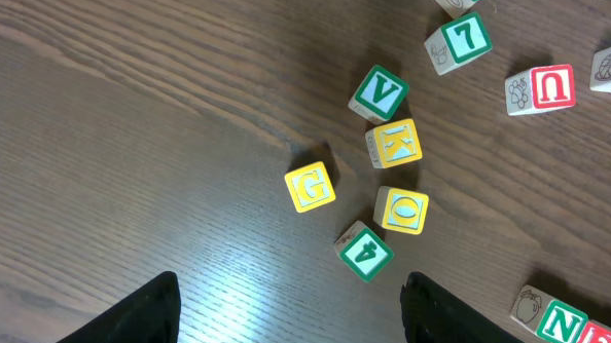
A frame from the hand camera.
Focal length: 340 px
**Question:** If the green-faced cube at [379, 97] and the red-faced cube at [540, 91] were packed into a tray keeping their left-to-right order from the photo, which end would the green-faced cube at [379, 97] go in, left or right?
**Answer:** left

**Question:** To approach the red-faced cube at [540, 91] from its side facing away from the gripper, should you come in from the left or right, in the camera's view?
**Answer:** right

